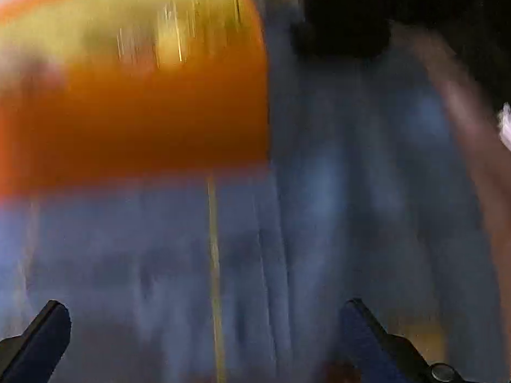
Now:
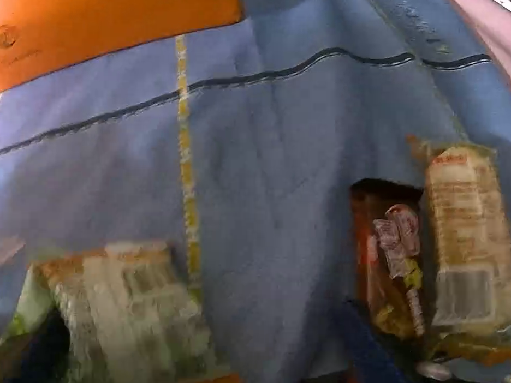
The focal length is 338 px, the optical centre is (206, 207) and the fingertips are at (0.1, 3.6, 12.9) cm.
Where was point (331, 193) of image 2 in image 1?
[320, 367]
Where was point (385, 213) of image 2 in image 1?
out of view
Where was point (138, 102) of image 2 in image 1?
[177, 261]
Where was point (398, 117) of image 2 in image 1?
[383, 298]
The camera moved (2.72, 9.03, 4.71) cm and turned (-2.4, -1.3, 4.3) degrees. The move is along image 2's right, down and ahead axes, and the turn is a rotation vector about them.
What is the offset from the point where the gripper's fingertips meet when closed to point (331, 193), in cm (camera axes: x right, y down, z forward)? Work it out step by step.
In image 1: (320, 367)
Lens distortion: too large to triangulate
Depth by eye ≈ 13.8 cm
Right of the camera ≈ 5.3 cm
Down from the camera ≈ -0.6 cm
From the fingertips = (right, down, depth) - fingertips = (5.3, -0.6, 13.8) - (0.1, 3.6, 12.9) = (5.2, -4.2, 0.9) cm
Would the fingertips close on that exact spot? no
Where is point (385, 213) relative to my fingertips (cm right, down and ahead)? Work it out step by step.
In image 1: out of view, so can't triangulate
Depth by eye ≈ 11.4 cm
Right of the camera ≈ 6.7 cm
Down from the camera ≈ 0.2 cm
From the fingertips = (right, down, depth) - fingertips = (6.7, 0.2, 11.4) - (0.1, 3.6, 12.9) = (6.6, -3.4, -1.5) cm
Would the fingertips close on that exact spot? no
